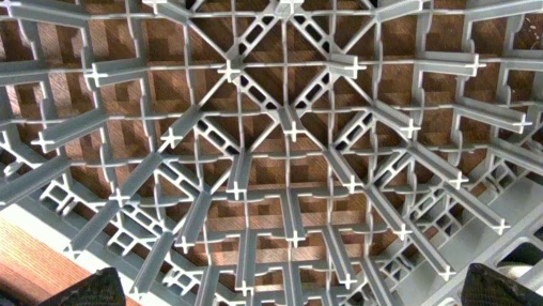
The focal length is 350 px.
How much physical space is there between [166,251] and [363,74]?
0.23 m

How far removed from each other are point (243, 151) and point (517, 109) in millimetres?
251

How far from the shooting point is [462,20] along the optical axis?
0.28m

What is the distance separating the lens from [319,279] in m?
0.35

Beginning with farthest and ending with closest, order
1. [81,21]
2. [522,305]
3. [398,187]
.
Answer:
1. [398,187]
2. [81,21]
3. [522,305]

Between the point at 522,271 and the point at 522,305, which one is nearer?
the point at 522,305

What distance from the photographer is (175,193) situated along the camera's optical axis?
0.32 m

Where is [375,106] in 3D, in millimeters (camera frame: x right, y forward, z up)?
(87, 287, 39)

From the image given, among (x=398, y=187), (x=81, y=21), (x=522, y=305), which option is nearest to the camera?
(x=522, y=305)

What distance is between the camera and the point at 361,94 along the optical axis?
286 millimetres

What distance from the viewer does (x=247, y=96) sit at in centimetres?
29.0

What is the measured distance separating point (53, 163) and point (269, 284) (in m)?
0.22

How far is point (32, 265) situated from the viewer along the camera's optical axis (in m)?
0.34

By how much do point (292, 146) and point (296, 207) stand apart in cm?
5.4

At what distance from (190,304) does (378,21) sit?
1.000ft

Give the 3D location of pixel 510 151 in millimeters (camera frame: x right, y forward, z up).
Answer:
(200, 276, 2)

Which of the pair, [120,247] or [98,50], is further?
[120,247]

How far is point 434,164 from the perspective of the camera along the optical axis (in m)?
0.28

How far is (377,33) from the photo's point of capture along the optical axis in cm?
27.2

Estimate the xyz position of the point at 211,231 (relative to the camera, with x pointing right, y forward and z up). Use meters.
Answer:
(-0.057, 0.332, -0.074)

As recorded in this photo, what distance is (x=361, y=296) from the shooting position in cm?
35.3

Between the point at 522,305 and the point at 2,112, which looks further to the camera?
the point at 2,112

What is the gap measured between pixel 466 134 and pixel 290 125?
0.17 meters
